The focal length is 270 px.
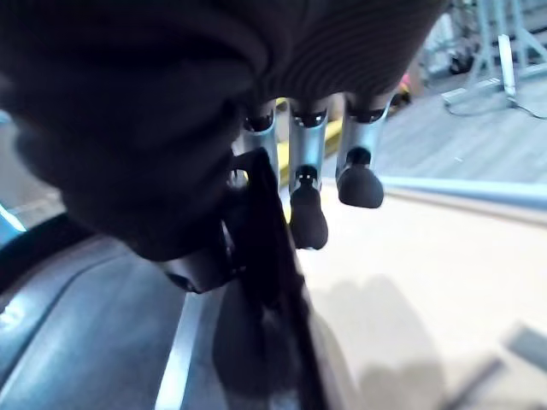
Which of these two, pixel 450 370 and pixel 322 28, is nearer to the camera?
pixel 322 28

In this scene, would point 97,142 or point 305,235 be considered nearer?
point 97,142

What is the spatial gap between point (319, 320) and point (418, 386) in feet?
0.207

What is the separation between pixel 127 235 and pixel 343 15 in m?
0.072

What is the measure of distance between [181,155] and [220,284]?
52 millimetres

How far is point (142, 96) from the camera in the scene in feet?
0.153

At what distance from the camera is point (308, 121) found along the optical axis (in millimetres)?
116

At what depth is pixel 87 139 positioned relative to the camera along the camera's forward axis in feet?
0.162

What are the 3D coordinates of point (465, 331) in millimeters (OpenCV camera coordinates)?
(103, 57, 134)

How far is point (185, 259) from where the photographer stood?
0.249 feet

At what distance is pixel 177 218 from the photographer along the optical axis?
6.7 cm

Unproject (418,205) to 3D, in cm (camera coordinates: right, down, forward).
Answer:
(13.3, -1.0, 22.6)

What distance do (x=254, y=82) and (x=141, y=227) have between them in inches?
1.87

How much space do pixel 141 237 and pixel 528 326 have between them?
0.171 metres

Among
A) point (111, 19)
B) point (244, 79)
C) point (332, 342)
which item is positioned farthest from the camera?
point (332, 342)

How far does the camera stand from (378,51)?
2.88 inches

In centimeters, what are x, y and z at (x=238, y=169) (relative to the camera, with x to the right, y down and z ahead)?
(-0.9, -1.9, 10.8)

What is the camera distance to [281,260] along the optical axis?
9.3 cm

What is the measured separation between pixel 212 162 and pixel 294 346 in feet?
0.227

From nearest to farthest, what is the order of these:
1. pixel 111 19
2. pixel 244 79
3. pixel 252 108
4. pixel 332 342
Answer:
pixel 111 19 < pixel 244 79 < pixel 252 108 < pixel 332 342

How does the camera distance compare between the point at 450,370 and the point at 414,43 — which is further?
the point at 450,370

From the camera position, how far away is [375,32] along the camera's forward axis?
67mm

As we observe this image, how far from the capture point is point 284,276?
93mm
